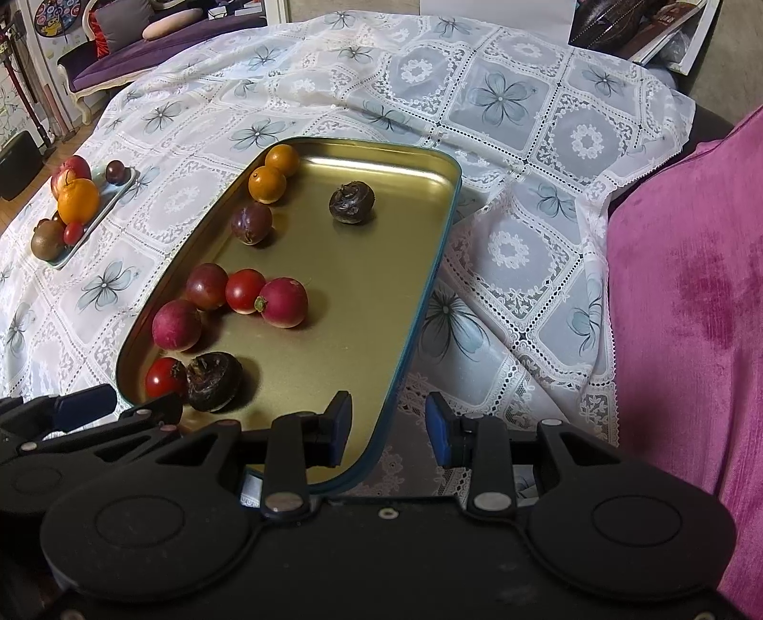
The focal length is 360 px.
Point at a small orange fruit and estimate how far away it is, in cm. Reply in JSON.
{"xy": [266, 181], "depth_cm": 31.2}
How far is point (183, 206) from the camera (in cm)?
33.8
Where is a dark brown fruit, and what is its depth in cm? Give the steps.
Position in the image: (351, 205)
Endpoints: (329, 202), (374, 202)
Span in the image = 374 - 329 = 45 px
Physical span ≈ 4.0 cm
Distance = focal length * physical span / span in the image = 360 * 4.0 / 45 = 32.0 cm
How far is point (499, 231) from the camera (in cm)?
34.7
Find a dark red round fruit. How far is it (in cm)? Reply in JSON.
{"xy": [244, 285], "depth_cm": 24.8}
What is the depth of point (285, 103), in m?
0.458
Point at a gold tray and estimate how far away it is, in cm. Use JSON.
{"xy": [366, 276], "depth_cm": 28.4}
